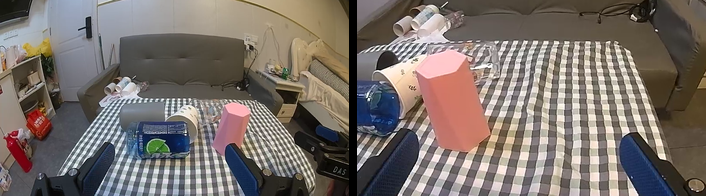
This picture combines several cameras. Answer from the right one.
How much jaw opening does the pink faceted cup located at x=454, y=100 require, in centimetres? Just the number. 5.6
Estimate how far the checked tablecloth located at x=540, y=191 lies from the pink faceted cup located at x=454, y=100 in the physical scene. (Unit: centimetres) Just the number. 11.7
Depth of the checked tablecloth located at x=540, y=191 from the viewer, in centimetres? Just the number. 19.6
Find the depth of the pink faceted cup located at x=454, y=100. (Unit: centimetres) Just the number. 22.5
